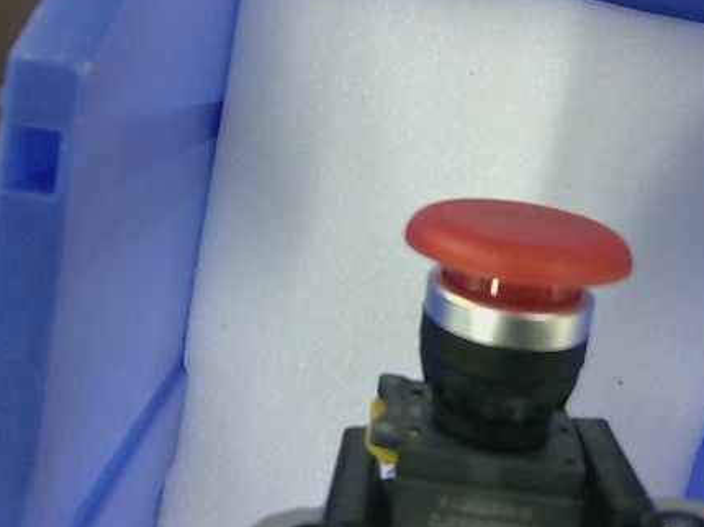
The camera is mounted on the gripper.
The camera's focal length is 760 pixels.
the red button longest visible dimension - 4 cm
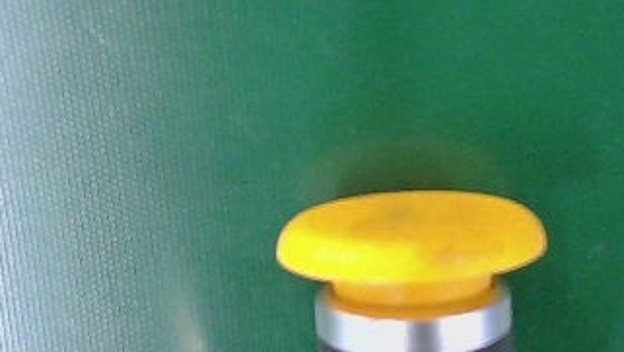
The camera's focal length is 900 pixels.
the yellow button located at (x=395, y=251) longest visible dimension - 4 cm
